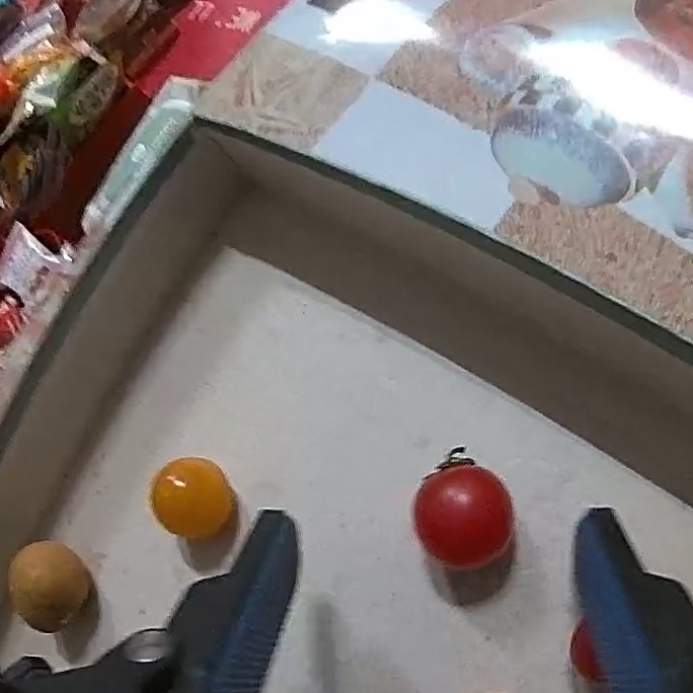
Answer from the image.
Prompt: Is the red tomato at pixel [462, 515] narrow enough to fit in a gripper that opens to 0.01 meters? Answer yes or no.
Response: No.

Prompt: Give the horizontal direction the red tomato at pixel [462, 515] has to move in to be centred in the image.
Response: left

